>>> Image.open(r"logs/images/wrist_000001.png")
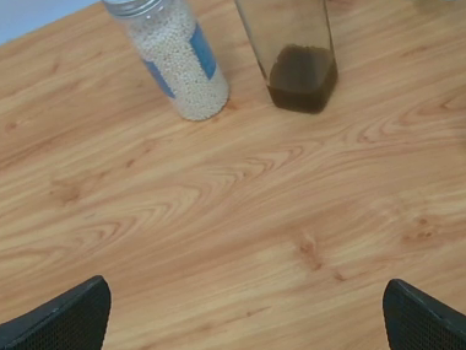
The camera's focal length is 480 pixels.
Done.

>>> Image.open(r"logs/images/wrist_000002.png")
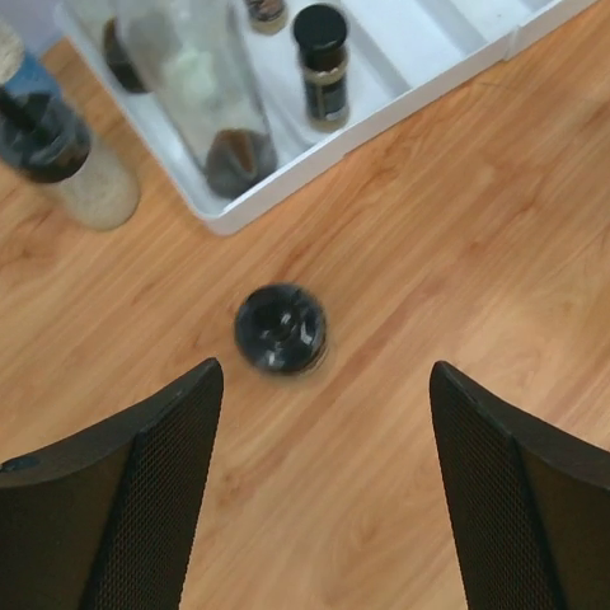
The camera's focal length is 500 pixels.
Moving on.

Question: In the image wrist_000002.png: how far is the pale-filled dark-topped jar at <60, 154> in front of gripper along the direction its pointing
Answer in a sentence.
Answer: The along-axis distance from the fingertips to the pale-filled dark-topped jar at <60, 154> works out to 8.7 inches.

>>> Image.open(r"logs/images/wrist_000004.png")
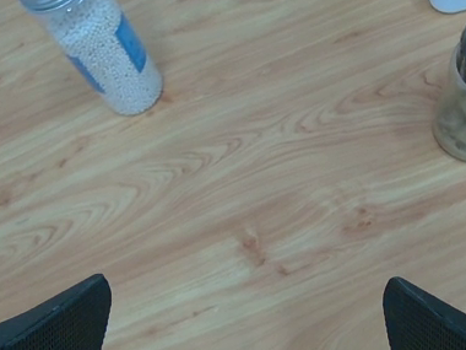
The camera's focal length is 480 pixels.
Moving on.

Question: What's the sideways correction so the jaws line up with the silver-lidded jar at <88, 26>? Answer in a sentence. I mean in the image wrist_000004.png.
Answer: Relative to the jaws, the side-to-side position of the silver-lidded jar at <88, 26> is 4.8 inches to the left.

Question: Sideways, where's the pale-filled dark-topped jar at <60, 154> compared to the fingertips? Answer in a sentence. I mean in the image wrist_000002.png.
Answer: The lateral shift required before the jaws line up with the pale-filled dark-topped jar at <60, 154> is 7.3 inches to the left.

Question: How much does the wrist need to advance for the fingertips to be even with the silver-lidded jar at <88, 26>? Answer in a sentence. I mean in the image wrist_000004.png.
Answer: Measured along the approach axis, the fingertips are short of the silver-lidded jar at <88, 26> by 10.4 inches.

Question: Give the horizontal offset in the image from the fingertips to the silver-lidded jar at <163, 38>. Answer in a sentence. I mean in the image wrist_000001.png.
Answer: The TCP must translate sideways to align with the silver-lidded jar at <163, 38>, by 2.7 inches to the left.

